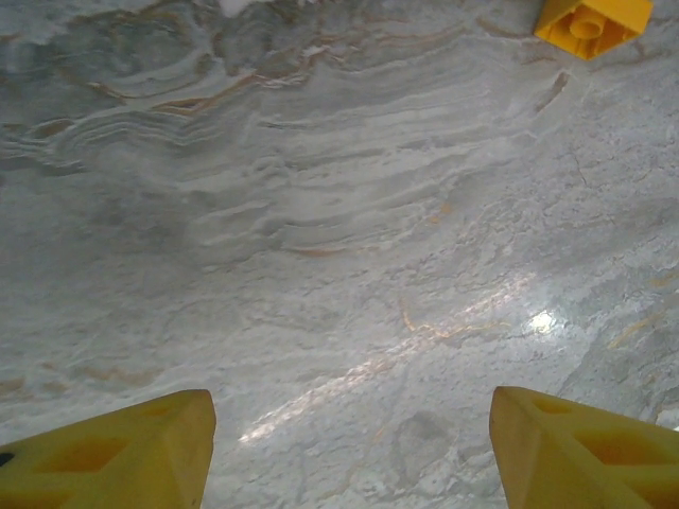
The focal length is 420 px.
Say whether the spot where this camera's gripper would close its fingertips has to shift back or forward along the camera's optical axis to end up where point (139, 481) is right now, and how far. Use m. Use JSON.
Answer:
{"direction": "back", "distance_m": 0.030}

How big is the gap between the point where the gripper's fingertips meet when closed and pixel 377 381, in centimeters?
10.7

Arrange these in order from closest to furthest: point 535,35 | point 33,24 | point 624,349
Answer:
point 33,24
point 535,35
point 624,349

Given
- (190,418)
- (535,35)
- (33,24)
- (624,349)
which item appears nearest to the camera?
(190,418)

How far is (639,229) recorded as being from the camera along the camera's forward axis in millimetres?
214

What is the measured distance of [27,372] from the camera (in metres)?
0.170

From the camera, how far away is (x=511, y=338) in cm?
20.7

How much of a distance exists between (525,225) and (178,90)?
0.168 m

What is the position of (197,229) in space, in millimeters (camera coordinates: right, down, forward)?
(-62, -11, 176)

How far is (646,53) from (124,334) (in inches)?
11.01

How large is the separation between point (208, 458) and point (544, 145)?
0.194 m

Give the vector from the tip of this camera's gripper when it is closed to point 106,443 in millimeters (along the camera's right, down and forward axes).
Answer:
(-42, -3, -23)

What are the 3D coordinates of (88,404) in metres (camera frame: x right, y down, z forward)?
(-0.109, 0.064, 0.175)

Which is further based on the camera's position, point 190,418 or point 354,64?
point 354,64

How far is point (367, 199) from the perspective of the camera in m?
0.188

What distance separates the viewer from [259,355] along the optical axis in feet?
0.609

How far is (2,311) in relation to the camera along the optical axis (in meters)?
0.166

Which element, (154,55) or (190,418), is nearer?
(190,418)

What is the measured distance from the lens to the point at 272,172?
17.9cm

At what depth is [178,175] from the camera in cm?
17.3

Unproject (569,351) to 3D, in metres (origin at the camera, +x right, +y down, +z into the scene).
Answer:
(0.116, 0.050, 0.213)

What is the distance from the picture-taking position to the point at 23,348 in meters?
0.169

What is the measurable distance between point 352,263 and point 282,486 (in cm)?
10.9

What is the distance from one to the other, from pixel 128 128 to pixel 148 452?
14.4 centimetres

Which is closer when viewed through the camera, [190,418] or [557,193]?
[190,418]

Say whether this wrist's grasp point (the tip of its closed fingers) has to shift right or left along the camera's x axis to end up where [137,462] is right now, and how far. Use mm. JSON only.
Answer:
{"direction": "left", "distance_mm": 33}

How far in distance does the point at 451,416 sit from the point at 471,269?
0.240 ft
